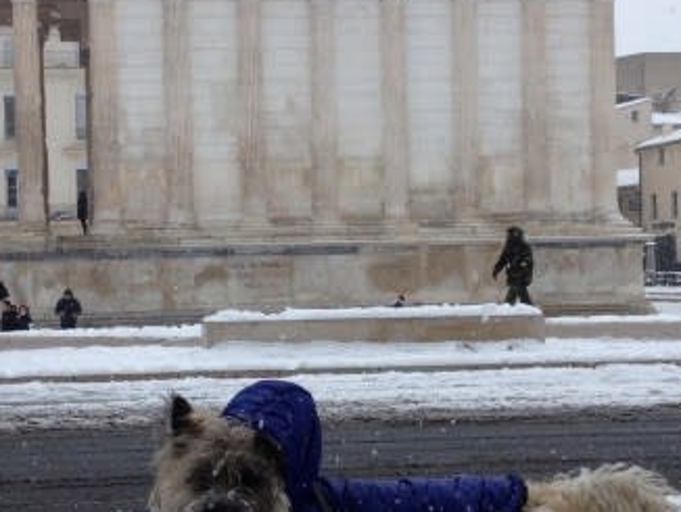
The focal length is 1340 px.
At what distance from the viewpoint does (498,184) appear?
1246 inches

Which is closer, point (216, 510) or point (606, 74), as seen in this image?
point (216, 510)

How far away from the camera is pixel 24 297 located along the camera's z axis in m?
28.6

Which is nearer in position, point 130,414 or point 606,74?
point 130,414

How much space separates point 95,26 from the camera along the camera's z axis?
29.8 meters

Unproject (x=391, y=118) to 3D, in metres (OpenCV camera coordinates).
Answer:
(1.18, -3.20, 31.18)

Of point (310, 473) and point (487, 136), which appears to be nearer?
point (310, 473)

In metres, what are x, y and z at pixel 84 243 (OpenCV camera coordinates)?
(-5.60, -0.28, 29.14)

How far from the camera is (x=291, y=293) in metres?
29.3

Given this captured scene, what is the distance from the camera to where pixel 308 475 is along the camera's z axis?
301 cm

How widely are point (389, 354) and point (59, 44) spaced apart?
5094cm

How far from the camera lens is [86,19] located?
3280cm

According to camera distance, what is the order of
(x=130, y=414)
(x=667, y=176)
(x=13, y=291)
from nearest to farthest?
(x=130, y=414)
(x=13, y=291)
(x=667, y=176)

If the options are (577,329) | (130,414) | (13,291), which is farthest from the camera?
(13,291)

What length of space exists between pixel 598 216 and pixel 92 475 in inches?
925

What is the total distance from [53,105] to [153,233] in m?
36.1

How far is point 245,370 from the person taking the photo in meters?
16.0

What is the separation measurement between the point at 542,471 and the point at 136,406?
5518 mm

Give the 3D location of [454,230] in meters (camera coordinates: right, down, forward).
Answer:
(2.60, -0.58, 30.83)

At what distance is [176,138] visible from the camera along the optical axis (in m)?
30.3

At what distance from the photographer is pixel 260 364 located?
16.5 meters

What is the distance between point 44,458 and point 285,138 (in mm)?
21203

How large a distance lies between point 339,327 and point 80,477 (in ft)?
30.5
